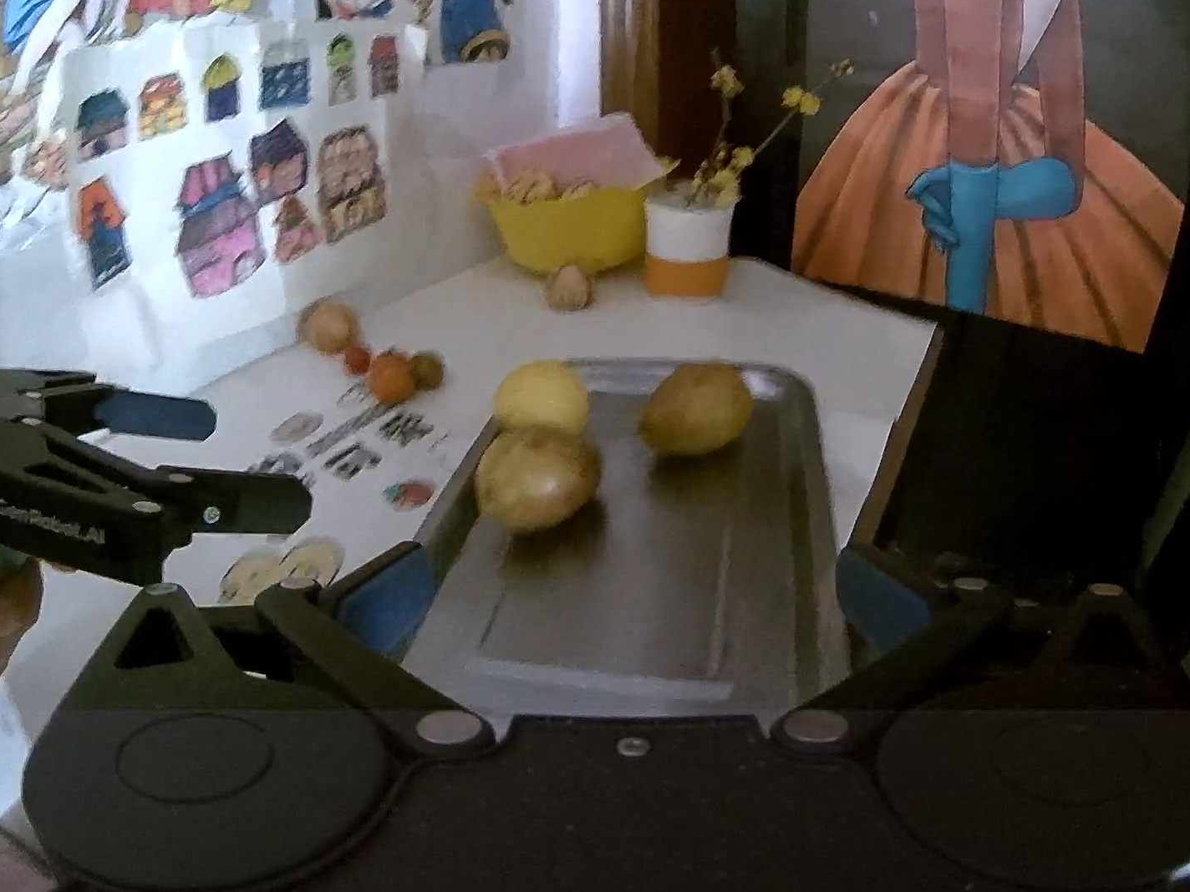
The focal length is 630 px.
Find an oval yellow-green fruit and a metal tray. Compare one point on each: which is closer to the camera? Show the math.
Oval yellow-green fruit: at (699, 411), depth ≈ 34.4 cm
Metal tray: at (689, 592), depth ≈ 27.6 cm
Compare the depths: 27.6 < 34.4
Closer: metal tray
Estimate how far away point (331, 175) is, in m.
0.486
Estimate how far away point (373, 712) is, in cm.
5.6
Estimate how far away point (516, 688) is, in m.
0.230
